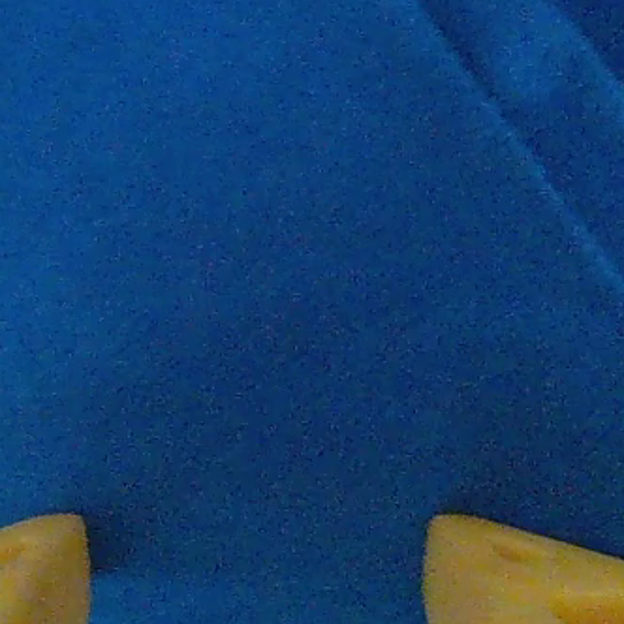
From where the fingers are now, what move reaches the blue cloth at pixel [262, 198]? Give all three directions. 0.0 centimeters to the right, then 4.5 centimeters up, then 0.7 centimeters forward
